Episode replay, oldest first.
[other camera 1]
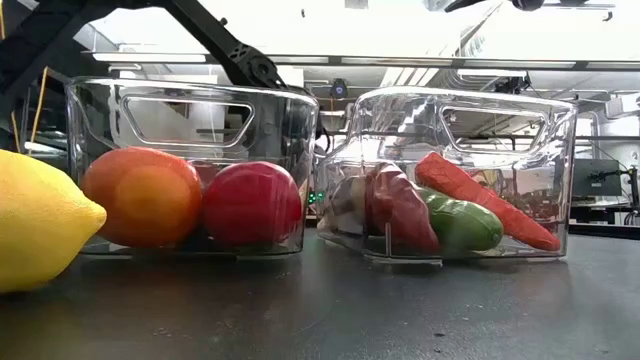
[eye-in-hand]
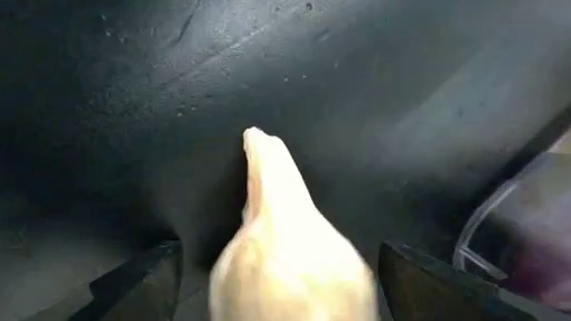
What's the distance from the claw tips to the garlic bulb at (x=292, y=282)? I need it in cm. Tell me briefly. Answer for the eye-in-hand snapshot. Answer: The gap between the jaw tips and the garlic bulb at (x=292, y=282) is about 1.8 cm.
